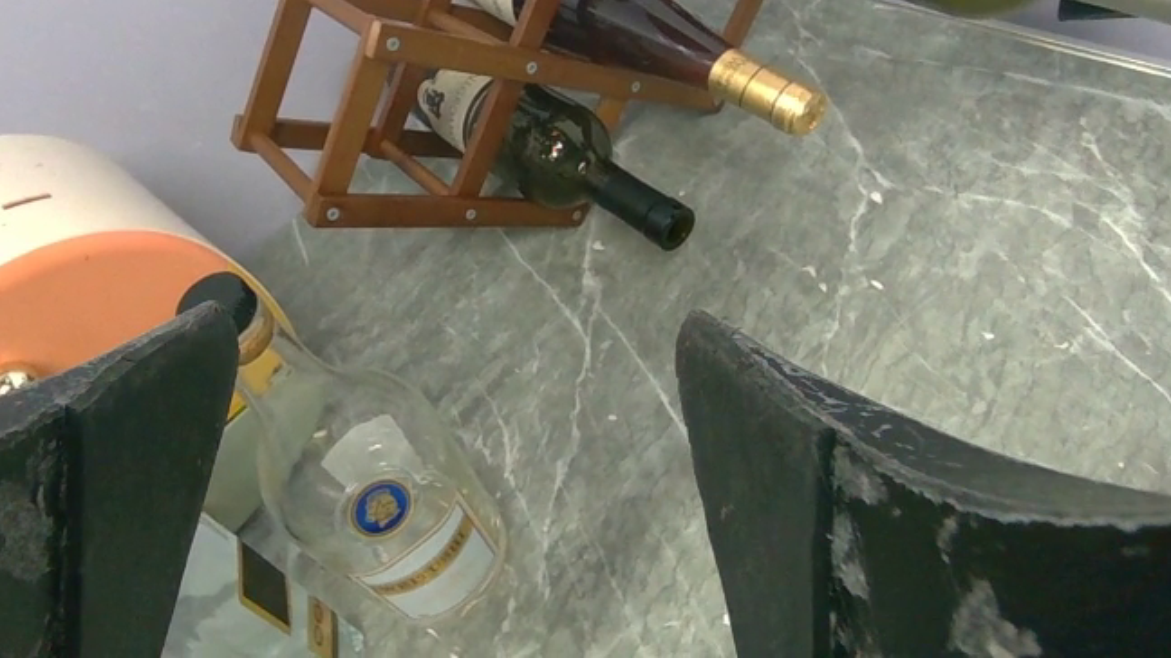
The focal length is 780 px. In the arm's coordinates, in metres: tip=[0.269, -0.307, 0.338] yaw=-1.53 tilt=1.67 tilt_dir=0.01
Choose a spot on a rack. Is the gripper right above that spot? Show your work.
Rack: pixel (421, 33)
Spot straight below the gripper: below the image
Offset right in the image: about -0.059 m
Offset up in the image: about 0.287 m
Image right, in the arm's axes = (cos(yaw), sin(yaw)) = (cos(-1.53), sin(-1.53)) = (0.041, -0.999)
Image up, in the arm's axes = (-sin(yaw), cos(yaw)) = (0.999, 0.041)
Move = offset right * image right + offset up * image up = -0.059 * (0.041, -0.999) + 0.287 * (0.999, 0.041) = (0.284, 0.071) m
Target = tip + move = (0.269, -0.307) + (0.284, 0.071) = (0.553, -0.236) m
Length of the move = sqrt(0.284^2 + 0.071^2) = 0.293 m
Lined up (within 0.02 m)? 0.293 >= 0.02, so no
